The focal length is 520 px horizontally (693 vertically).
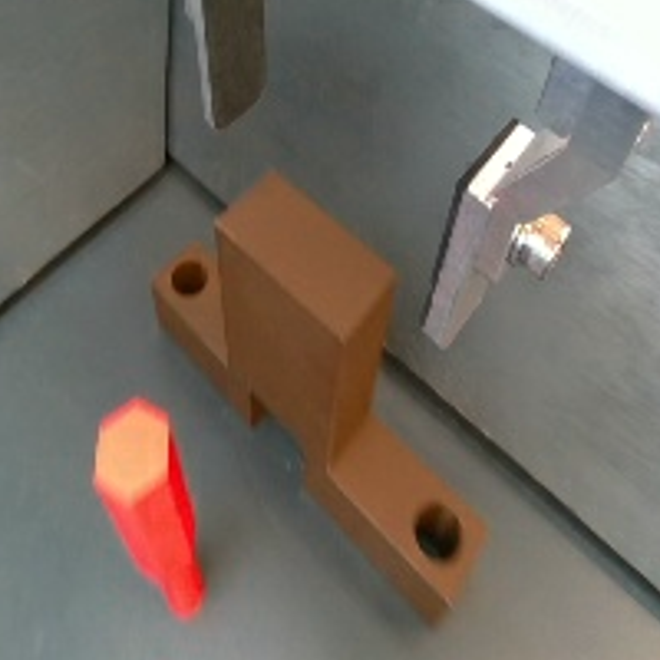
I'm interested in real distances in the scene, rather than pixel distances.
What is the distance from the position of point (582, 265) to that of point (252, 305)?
0.151 m

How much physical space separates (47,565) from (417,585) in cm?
15.8

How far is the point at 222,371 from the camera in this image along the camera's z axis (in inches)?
9.72

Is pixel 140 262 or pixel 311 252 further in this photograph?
pixel 140 262

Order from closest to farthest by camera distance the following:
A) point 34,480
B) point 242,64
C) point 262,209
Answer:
point 242,64 < point 262,209 < point 34,480

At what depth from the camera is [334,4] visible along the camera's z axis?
0.284 meters

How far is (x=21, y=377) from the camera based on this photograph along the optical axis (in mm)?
262

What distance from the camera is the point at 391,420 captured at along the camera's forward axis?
26.7 cm

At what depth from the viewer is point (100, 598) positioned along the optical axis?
0.713ft

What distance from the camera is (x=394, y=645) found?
219mm

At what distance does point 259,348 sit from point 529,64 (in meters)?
0.161

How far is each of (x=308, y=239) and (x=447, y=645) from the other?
13.9 centimetres

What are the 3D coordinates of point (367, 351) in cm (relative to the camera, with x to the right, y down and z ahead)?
(1.3, 0.6, 18.9)

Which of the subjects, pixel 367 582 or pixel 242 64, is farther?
pixel 367 582

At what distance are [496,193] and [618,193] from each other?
157 millimetres

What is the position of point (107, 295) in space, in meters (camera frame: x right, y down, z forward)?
(-0.129, -0.015, 0.291)

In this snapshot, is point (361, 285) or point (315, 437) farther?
point (315, 437)

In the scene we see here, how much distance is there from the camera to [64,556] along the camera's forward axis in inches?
8.81

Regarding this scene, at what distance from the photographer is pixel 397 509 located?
0.702ft

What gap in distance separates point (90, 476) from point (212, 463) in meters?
0.058

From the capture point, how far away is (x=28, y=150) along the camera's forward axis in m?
0.280

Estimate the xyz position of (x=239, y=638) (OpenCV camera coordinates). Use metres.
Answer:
(-0.038, 0.096, 0.215)

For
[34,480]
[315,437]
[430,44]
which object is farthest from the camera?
[430,44]
